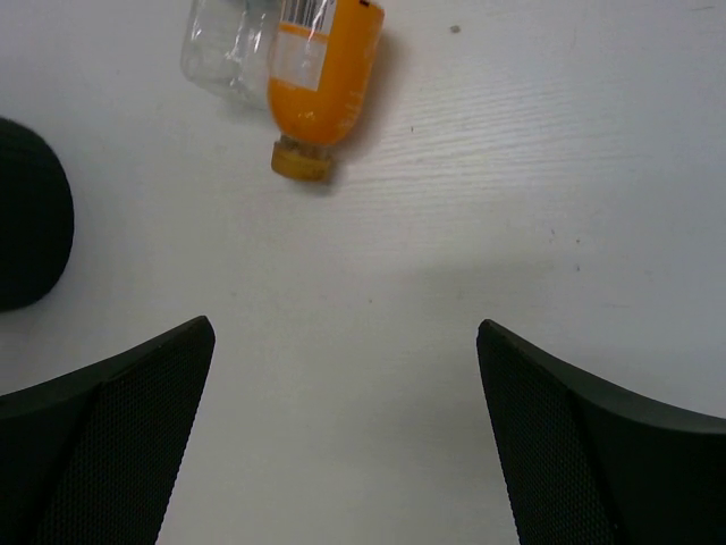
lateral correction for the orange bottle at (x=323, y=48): left
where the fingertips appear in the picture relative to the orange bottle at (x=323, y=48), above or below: below
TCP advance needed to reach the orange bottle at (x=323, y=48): 19 cm
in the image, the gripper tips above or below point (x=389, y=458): above
